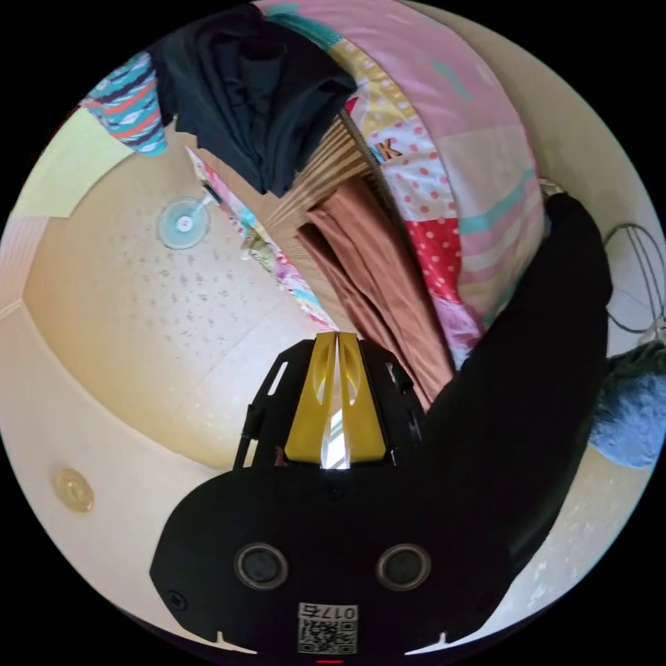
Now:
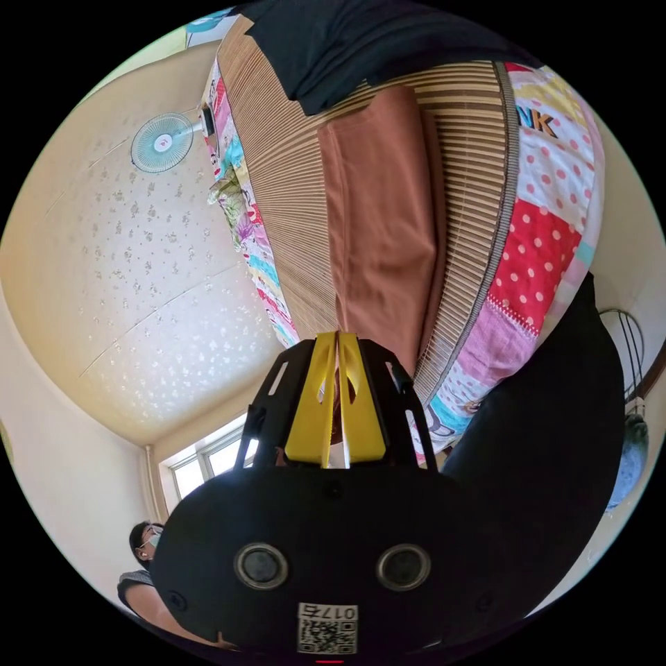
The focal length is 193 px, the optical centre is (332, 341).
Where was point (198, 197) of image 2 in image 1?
[233, 255]
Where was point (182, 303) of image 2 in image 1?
[248, 343]
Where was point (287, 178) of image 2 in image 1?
[293, 234]
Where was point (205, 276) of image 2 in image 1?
[262, 316]
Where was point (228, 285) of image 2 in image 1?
[283, 318]
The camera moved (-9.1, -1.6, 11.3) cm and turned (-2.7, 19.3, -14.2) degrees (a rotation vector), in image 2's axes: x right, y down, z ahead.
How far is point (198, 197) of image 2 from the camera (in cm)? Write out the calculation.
Same point in image 1: (233, 255)
Lens distortion: too large to triangulate
Depth ~ 83.1 cm
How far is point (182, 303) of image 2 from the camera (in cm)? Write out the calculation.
Same point in image 1: (248, 343)
Lens distortion: too large to triangulate
Depth ~ 113.3 cm
